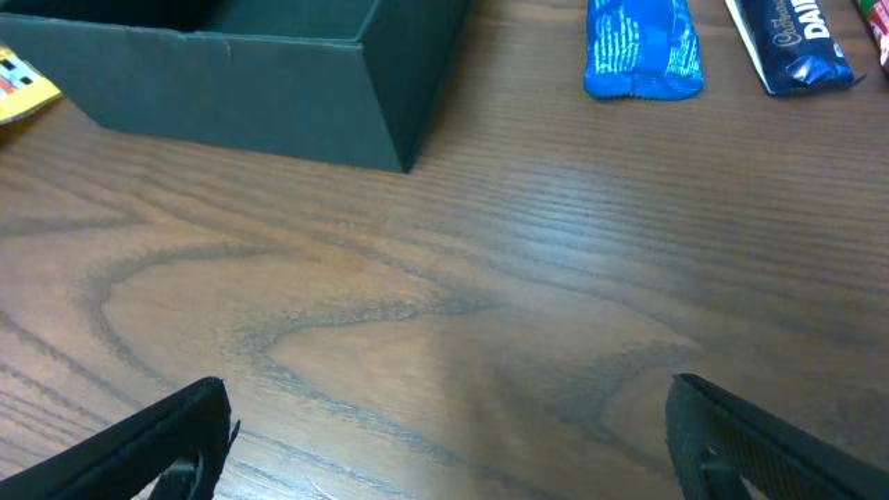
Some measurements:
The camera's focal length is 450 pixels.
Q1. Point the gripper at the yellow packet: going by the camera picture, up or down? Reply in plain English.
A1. In the wrist camera image, pointing straight at the yellow packet requires the gripper to move up.

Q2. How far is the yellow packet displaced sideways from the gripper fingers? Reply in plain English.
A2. The left-right offset of the yellow packet with respect to the end effector is 27.3 cm to the left.

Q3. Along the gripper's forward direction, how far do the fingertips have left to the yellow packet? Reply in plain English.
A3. Along where the gripper points, the separation between its tips and the yellow packet is 23.8 cm.

